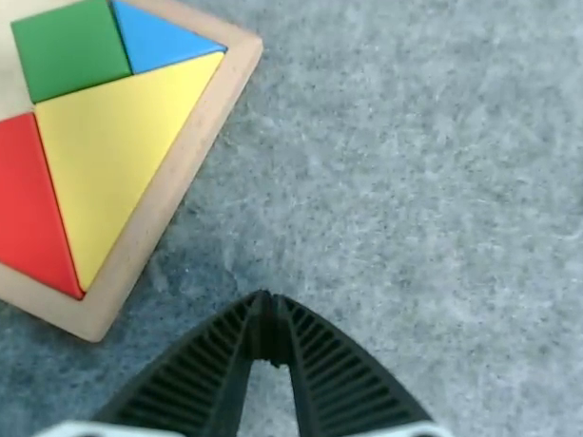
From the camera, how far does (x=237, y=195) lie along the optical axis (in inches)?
5.97

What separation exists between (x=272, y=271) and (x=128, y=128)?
6.8 centimetres

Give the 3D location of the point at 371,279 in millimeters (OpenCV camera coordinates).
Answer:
(27, 21, 145)

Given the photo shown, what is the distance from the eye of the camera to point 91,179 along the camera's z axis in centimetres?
14.2

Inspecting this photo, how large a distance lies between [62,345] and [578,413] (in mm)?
166

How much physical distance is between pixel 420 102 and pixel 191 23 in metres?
0.09

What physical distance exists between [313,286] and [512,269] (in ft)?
0.23

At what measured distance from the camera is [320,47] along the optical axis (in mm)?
168

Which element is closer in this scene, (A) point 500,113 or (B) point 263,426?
(B) point 263,426

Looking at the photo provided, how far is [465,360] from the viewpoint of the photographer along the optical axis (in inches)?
5.46

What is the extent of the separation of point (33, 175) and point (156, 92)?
0.158ft

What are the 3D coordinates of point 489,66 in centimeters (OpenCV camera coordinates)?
(7.7, -6.0, 16.8)

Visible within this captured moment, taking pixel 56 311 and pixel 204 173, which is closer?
pixel 56 311

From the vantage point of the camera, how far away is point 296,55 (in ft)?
0.55

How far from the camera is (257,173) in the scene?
154mm

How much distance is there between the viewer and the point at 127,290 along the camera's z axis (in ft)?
0.45

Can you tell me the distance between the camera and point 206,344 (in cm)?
10.2

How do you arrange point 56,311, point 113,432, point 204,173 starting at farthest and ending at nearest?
point 204,173 → point 56,311 → point 113,432

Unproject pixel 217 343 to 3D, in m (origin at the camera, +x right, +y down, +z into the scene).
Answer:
(-0.018, 0.030, 0.104)

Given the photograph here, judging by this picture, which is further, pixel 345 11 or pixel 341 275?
pixel 345 11

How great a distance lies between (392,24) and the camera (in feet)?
0.56

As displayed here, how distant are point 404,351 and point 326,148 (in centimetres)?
7.5

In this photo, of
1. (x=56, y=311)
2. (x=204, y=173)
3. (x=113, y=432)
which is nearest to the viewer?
(x=113, y=432)
